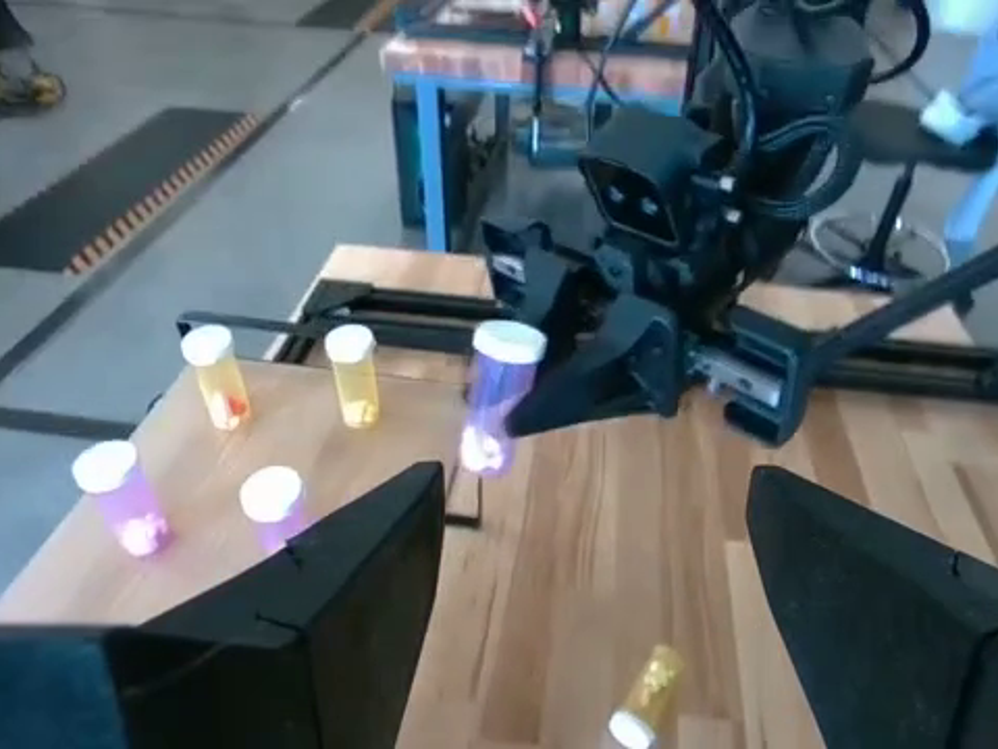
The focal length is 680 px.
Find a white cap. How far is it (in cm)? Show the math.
Position in the image: (510, 342)
Edge pixels: (473, 342), (545, 342)
Span in pixels = 545 - 473 = 72 px
Physical span ≈ 2.7 cm
Distance from the camera = focal length · physical span / span in pixels = 680 · 2.7 / 72 = 25.5 cm
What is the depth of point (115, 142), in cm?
294.5
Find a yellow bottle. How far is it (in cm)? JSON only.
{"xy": [348, 344], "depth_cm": 38.0}
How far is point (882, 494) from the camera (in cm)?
58.4
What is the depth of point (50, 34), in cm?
394.8
